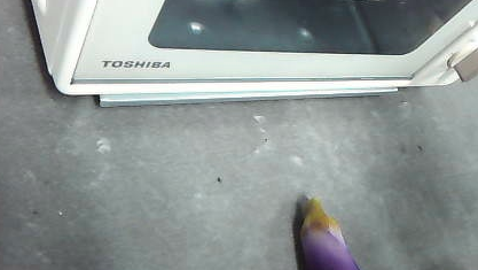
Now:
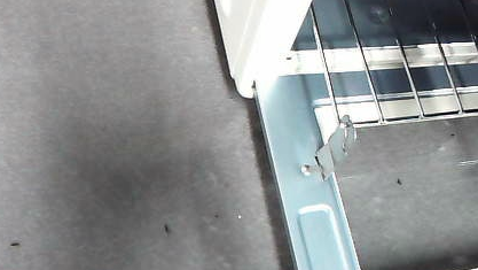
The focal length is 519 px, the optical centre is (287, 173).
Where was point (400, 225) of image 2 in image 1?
[220, 217]
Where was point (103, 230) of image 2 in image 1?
out of view
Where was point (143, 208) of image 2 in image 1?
out of view
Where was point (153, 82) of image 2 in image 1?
out of view
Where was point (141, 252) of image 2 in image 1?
out of view
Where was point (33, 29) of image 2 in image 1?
out of view
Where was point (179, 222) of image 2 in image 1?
out of view
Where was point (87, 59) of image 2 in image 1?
out of view
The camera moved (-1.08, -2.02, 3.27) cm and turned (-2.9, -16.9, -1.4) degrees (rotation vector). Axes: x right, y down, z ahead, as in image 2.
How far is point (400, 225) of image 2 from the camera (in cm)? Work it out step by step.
Same point in image 1: (220, 217)
Lens distortion: small
Corrected for the turn = (220, 217) rotated by (2.9, 16.9, 1.4) degrees = (374, 191)
Disparity in y = 191 - 225 = -34 px
Pixels from centre = 191 - 173 = 18 px
Depth = (focal length × move down - pixels from centre × move ahead) / disparity = (519 × (-2.02) - 18 × 3.27) / (-34) = (-1048.38 - 58.86) / (-34) = -1107.24 / (-34) = 32.6 cm
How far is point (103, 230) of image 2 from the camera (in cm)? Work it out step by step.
Same point in image 1: out of view, so can't triangulate
Depth ≈ 27.9 cm
